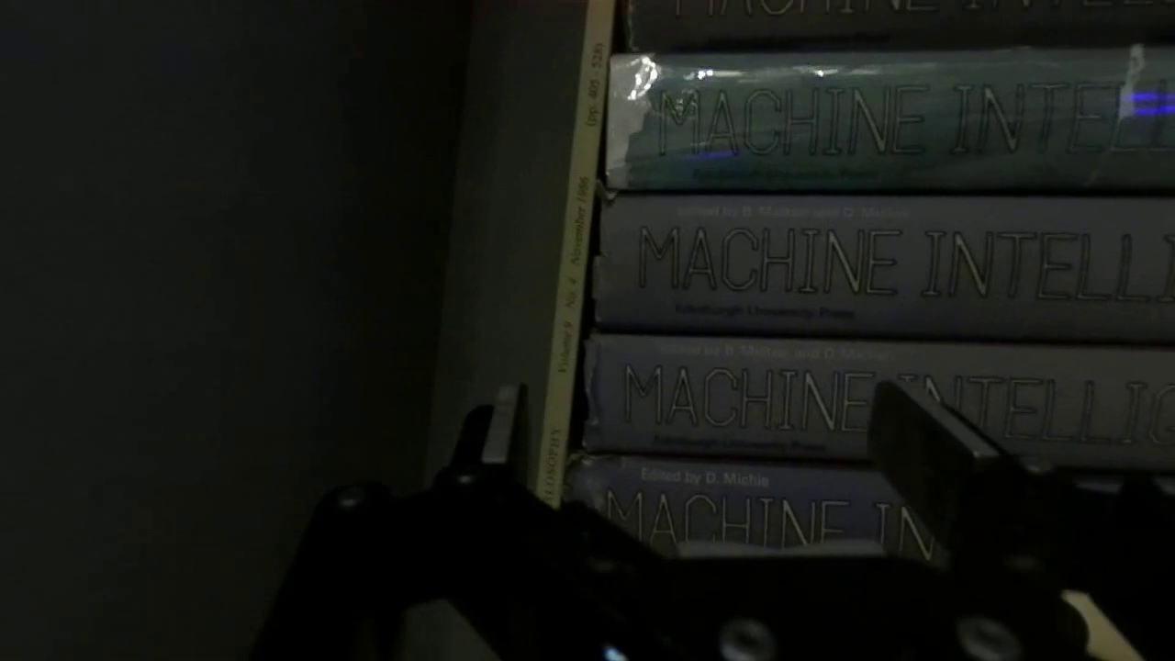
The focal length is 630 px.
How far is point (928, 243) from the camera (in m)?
0.185
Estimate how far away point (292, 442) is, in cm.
22.3
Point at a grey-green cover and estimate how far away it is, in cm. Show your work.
Location: (1017, 117)
Opposite edges: (889, 51), (890, 189)
Apparent size = √((890 − 889)² + (189 − 51)²) = 138 px
Real size ≈ 4.0 cm
Depth = focal length × real size ÷ apparent size = 630 × 4.0 ÷ 138 = 18.3 cm
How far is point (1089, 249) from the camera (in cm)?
17.9
